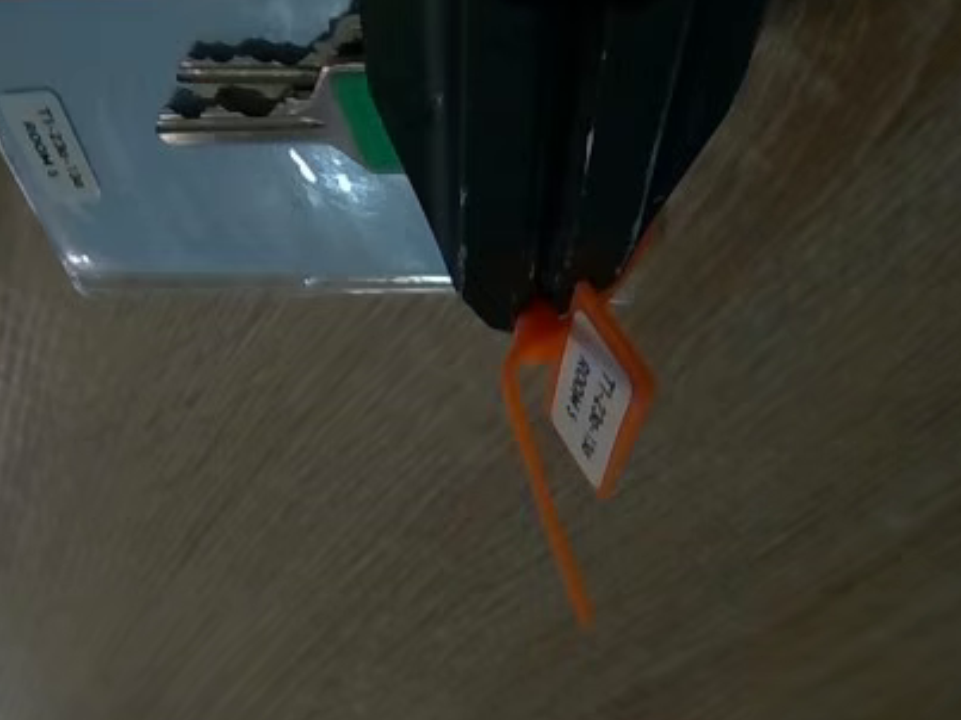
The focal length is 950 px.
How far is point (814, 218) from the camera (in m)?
0.150
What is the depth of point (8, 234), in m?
0.180
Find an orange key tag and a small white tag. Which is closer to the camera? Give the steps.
Orange key tag: at (604, 385), depth ≈ 8.9 cm
Small white tag: at (39, 118), depth ≈ 15.6 cm
Comparison: 8.9 < 15.6
Closer to the camera: orange key tag
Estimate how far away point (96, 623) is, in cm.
28.4
